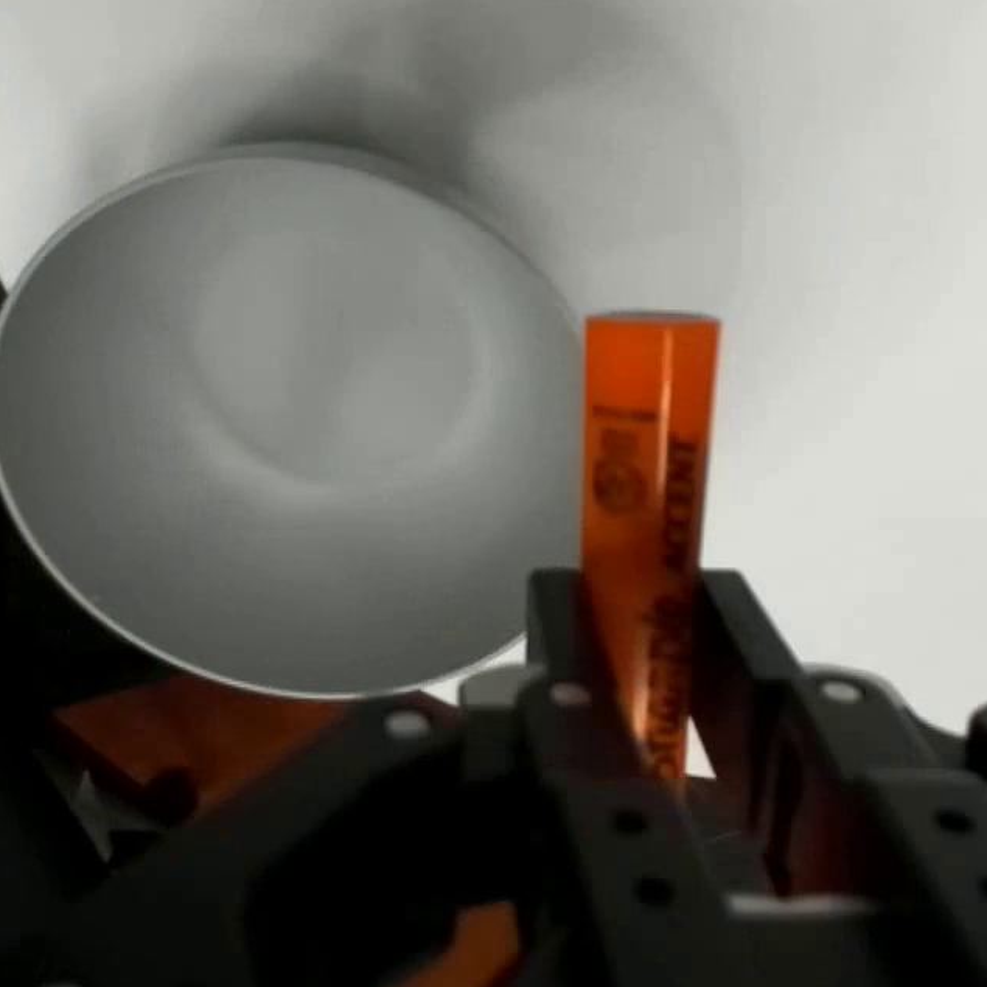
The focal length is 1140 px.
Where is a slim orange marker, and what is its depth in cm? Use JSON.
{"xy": [653, 471], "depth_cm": 15.3}
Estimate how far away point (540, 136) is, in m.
0.32
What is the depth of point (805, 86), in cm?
30.6
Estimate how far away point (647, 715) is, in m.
0.16
